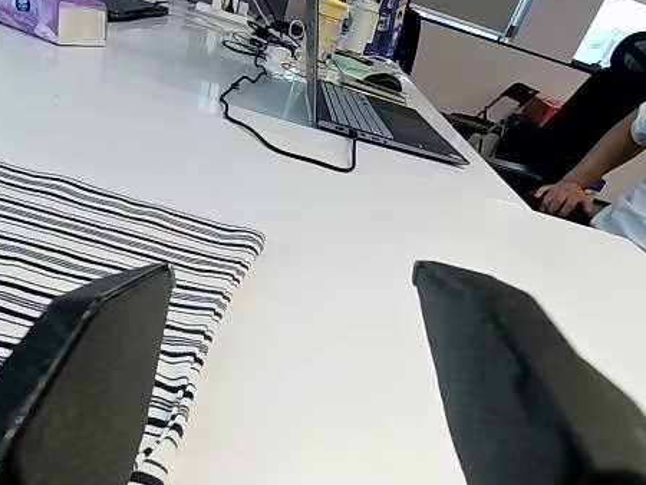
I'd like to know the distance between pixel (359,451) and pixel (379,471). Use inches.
0.5 inches
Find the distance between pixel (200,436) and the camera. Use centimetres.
18.1 centimetres
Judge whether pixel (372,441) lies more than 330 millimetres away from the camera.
no
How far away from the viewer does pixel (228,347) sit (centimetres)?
22.4 centimetres
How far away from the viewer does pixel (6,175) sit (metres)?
0.275 metres
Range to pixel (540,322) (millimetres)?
68 millimetres
